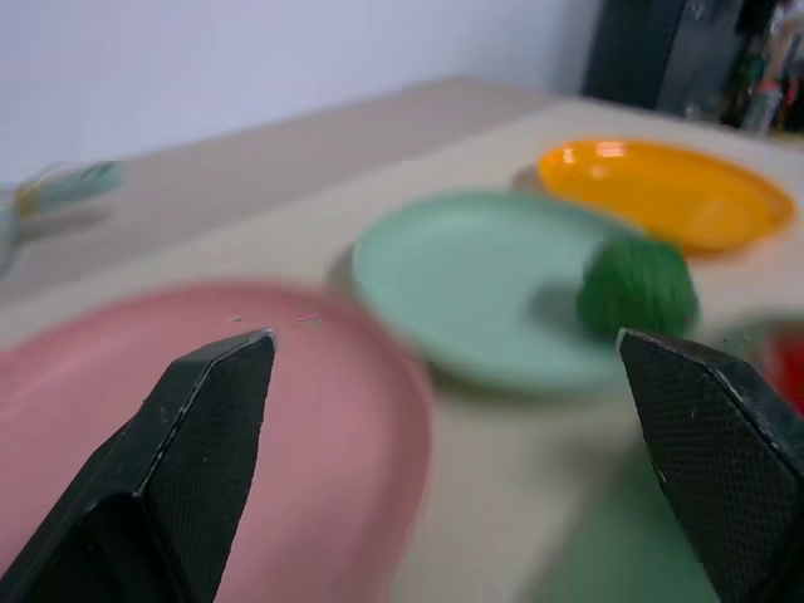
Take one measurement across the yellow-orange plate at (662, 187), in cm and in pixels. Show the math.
Actual size ≈ 19.1 cm
Edge pixels: (566, 143), (768, 235)
Size in pixels = √((768 - 566)² + (235 - 143)²) = 222 px
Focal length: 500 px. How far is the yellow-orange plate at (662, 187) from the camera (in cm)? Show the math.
Depth = focal length × actual size / size in pixels = 500 × 19.1 / 222 = 43.0 cm
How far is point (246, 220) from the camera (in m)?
0.377
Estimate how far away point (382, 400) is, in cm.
22.2
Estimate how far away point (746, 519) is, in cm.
6.5
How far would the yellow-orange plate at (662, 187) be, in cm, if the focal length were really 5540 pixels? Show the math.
Depth = focal length × actual size / size in pixels = 5540 × 19.1 / 222 = 476.6 cm
